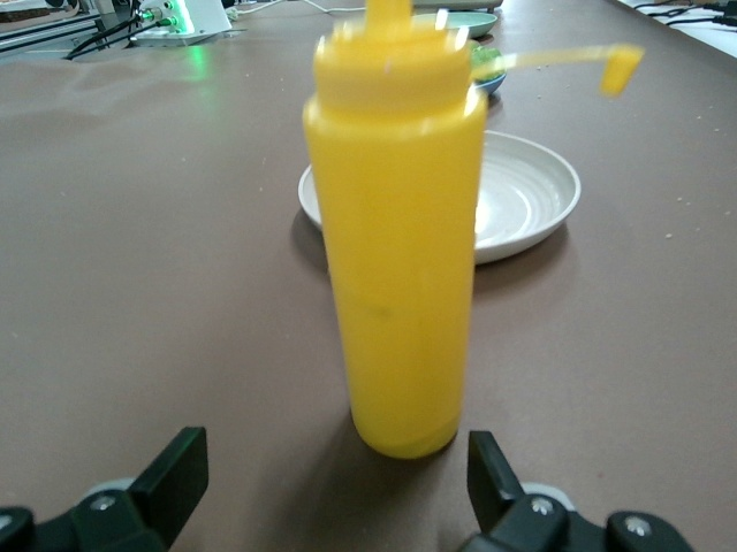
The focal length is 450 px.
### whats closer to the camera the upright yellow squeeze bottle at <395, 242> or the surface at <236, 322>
The upright yellow squeeze bottle at <395, 242>

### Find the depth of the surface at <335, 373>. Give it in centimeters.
Approx. 21.8 centimeters

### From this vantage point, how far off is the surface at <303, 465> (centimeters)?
Approx. 18.1 centimeters

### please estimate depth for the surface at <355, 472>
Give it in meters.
Approx. 0.177 meters

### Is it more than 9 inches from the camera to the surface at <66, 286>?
Yes

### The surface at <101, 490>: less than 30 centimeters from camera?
Yes

